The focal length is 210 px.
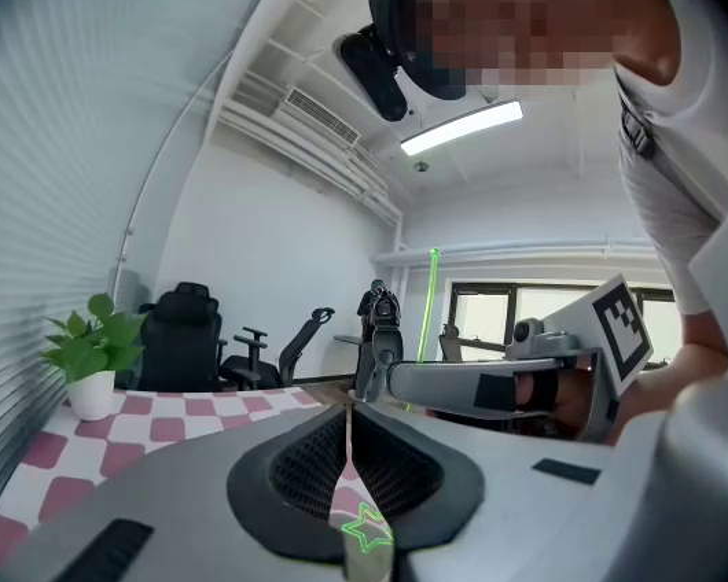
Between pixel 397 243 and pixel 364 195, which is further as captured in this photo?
pixel 397 243

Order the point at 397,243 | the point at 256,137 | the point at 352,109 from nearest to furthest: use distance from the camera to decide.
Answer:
the point at 256,137 < the point at 352,109 < the point at 397,243

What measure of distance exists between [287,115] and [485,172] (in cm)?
263.4

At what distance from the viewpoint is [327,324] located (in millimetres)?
2750

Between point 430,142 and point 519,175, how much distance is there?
1604mm

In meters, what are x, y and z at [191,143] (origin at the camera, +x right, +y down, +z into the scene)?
(-1.176, -1.058, 0.978)

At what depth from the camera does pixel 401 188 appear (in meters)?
3.030

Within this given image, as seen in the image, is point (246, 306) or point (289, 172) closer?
point (246, 306)

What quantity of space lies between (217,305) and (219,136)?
188.3 cm

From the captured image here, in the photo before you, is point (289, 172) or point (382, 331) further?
point (289, 172)

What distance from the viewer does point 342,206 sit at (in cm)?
296.2

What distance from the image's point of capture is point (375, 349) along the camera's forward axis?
1.947m

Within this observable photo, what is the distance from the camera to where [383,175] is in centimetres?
279.9

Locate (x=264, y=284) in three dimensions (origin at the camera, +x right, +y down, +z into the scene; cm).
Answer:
(-110.5, -7.5, 213.2)

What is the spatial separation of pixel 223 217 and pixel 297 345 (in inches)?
60.13

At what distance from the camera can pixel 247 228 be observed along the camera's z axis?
198.5cm

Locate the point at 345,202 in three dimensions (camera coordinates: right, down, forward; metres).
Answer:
(-0.269, -1.355, 2.998)

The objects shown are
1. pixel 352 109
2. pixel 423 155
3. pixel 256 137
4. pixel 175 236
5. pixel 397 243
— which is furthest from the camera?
pixel 397 243

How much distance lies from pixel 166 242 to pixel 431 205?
357.8 centimetres

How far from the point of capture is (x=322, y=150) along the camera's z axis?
2.051m

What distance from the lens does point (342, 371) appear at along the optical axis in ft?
9.558

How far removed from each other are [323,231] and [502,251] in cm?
221.7

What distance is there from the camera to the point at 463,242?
2.770 m
